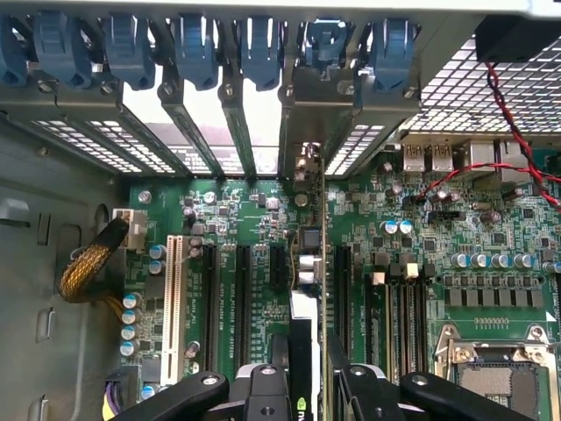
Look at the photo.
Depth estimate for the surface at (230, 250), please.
219 millimetres.
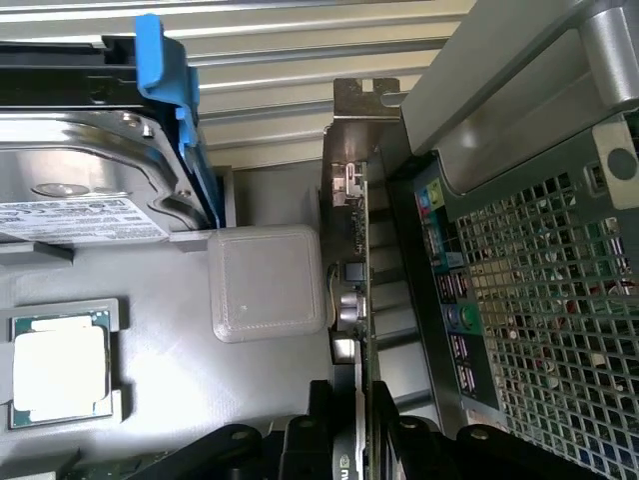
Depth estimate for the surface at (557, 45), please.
123 millimetres.
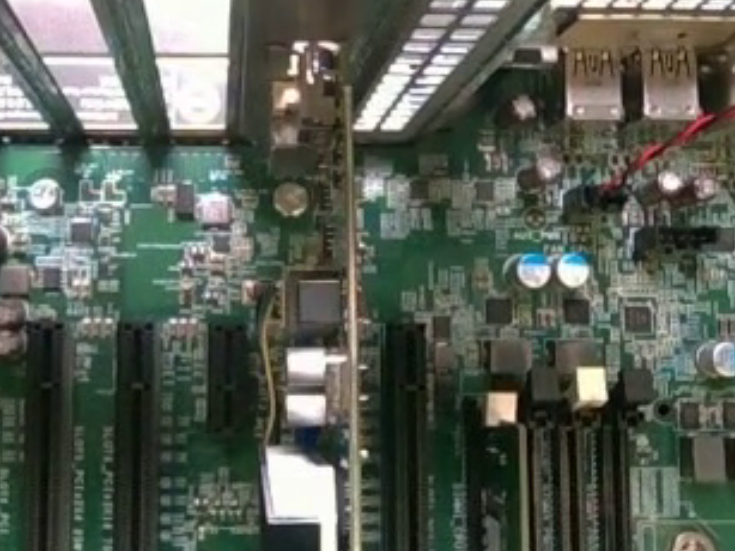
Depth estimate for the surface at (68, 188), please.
219 millimetres.
